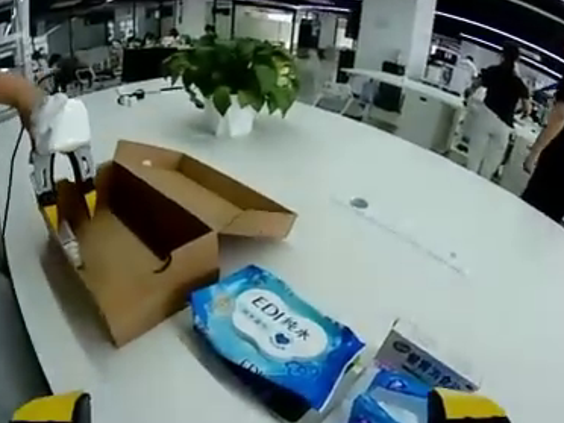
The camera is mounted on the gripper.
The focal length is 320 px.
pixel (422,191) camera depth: 73 cm
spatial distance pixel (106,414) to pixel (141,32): 682 cm
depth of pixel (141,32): 524 cm
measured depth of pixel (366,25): 488 cm
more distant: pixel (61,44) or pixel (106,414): pixel (61,44)
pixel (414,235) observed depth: 56 cm
